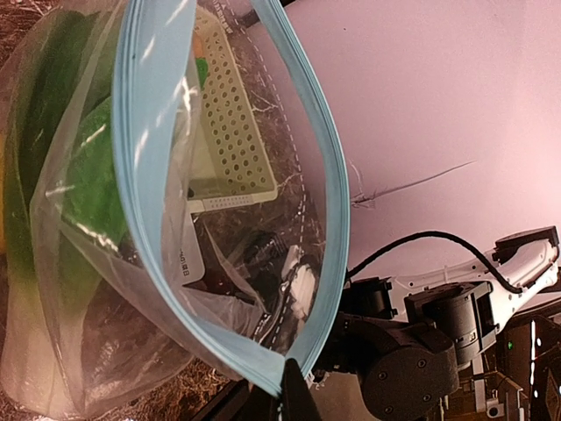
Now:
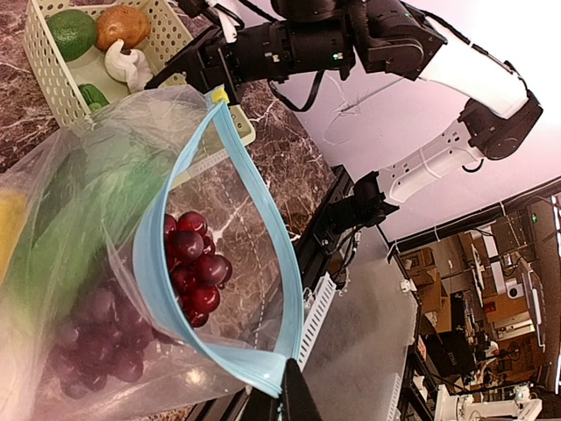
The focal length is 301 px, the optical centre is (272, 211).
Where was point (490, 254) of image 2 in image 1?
[475, 372]
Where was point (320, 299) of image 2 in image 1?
hidden
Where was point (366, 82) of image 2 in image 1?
[387, 178]
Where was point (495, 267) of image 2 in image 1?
[478, 386]
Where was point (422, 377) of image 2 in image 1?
out of view
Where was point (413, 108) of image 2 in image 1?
[427, 213]
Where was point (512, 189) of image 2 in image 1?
hidden
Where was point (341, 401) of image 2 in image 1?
out of view
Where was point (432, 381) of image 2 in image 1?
out of view
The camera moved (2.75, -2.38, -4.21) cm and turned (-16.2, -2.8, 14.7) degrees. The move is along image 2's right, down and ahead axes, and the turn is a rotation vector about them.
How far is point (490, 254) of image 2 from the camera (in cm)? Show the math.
Same point in image 1: (475, 372)
Lens distortion: too large to triangulate
Estimated depth ≈ 67.2 cm
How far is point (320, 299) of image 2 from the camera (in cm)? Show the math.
Same point in image 1: hidden, so can't triangulate
Estimated depth ≈ 51.0 cm
